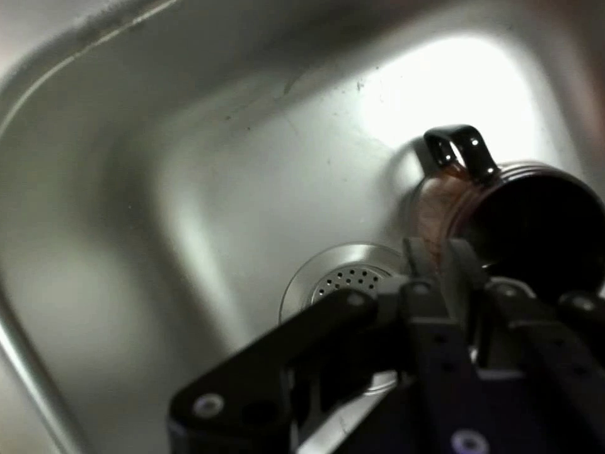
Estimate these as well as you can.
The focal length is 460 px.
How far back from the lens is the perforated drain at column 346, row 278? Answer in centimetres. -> Around 33 cm.
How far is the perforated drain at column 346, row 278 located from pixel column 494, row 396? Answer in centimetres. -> Around 24 cm.
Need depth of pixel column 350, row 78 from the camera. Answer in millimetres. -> Pixel column 350, row 78 sits about 300 mm away.
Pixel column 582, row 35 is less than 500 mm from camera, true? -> Yep
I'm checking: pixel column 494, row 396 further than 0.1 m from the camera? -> Nope
